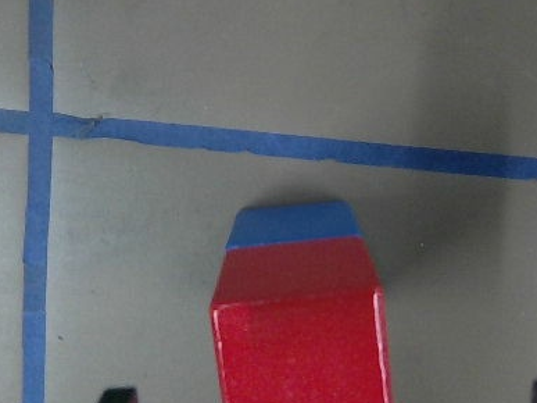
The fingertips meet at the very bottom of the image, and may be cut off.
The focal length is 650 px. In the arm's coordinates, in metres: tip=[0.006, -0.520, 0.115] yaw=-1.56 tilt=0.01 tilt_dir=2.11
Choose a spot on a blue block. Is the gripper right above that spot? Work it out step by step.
Blue block: pixel (260, 227)
Where the gripper would land: (325, 361)
Gap right in the image ≈ -0.021 m
Gap up in the image ≈ 0.024 m
Image right, in the arm's axes = (cos(yaw), sin(yaw)) = (cos(-1.56), sin(-1.56)) = (0.011, -1.000)
Image up, in the arm's axes = (-sin(yaw), cos(yaw)) = (1.000, 0.011)
Move = gap right · image right + gap up · image up = -0.021 · (0.011, -1.000) + 0.024 · (1.000, 0.011) = (0.024, 0.021) m
New position = tip + move = (0.006, -0.520) + (0.024, 0.021) = (0.030, -0.499) m
Distance to move = √(0.024² + 0.021²) = 0.032 m
Lined up (within 0.02 m)? 0.032 ≥ 0.02, so no
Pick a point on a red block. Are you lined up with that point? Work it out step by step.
Red block: pixel (297, 310)
Where the gripper would land: (325, 361)
Gap right in the image ≈ -0.008 m
Gap up in the image ≈ 0.015 m
Image right, in the arm's axes = (cos(yaw), sin(yaw)) = (cos(-1.56), sin(-1.56)) = (0.011, -1.000)
Image up, in the arm's axes = (-sin(yaw), cos(yaw)) = (1.000, 0.011)
Move = gap right · image right + gap up · image up = -0.008 · (0.011, -1.000) + 0.015 · (1.000, 0.011) = (0.015, 0.008) m
New position = tip + move = (0.006, -0.520) + (0.015, 0.008) = (0.021, -0.512) m
Distance to move = √(0.015² + 0.008²) = 0.017 m
Lined up (within 0.02 m)? 0.017 < 0.02, so yes
